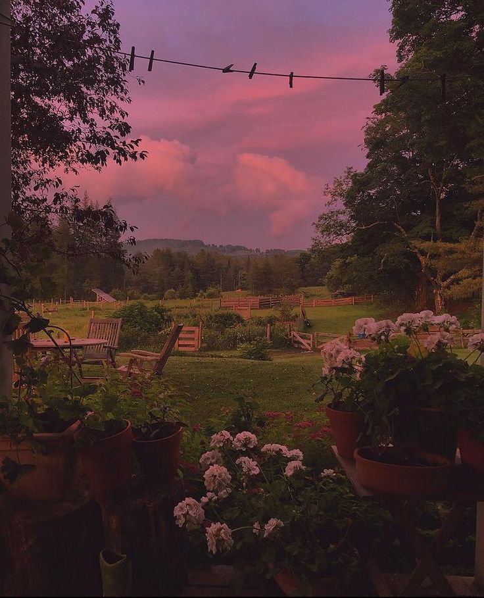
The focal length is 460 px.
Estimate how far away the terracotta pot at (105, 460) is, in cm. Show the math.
Endpoints: (105, 431), (105, 500)
True size ≈ 19.5 cm
Size in the image = 500 − 431 = 69 px
Depth = focal length × true size ÷ size in the image = 460 × 19.5 ÷ 69 = 130.0 cm
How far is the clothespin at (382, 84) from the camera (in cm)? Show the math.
Endpoints: (382, 69), (382, 95)
True size ≈ 14.1 cm
Size in the image = 95 − 69 = 26 px
Depth = focal length × true size ÷ size in the image = 460 × 14.1 ÷ 26 = 249.5 cm
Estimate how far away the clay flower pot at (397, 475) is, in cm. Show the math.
Endpoints: (354, 465), (451, 480)
True size ≈ 23.0 cm
Size in the image = √((451 − 354)² + (480 − 465)²) = 98 px
Depth = focal length × true size ÷ size in the image = 460 × 23.0 ÷ 98 = 108.0 cm
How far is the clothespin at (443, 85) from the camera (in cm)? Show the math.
Endpoints: (443, 73), (444, 101)
True size ≈ 15.5 cm
Size in the image = √((444 − 443)² + (101 − 73)²) = 28 px
Depth = focal length × true size ÷ size in the image = 460 × 15.5 ÷ 28 = 254.6 cm
